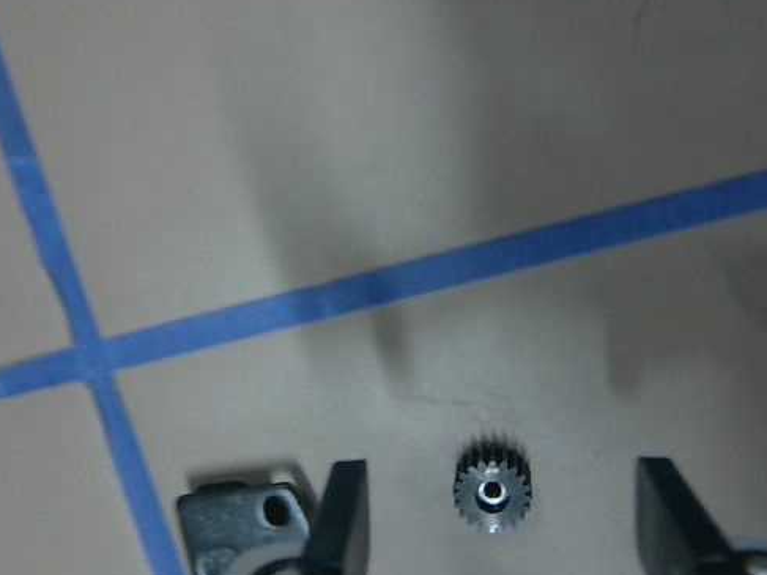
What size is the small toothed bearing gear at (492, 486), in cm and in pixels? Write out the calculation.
Real span ≈ 2.4 cm
Edges: (492, 441), (492, 533)
Span in the image = 533 − 441 = 92 px
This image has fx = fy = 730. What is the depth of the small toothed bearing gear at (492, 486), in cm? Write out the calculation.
Distance from the camera = focal length × real span / span in the image = 730 × 2.4 / 92 = 19.0 cm
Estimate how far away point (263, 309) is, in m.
0.202
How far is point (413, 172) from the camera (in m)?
0.193
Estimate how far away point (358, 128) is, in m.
0.193
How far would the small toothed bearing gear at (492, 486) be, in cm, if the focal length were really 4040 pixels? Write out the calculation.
Distance from the camera = focal length × real span / span in the image = 4040 × 2.4 / 92 = 105.4 cm
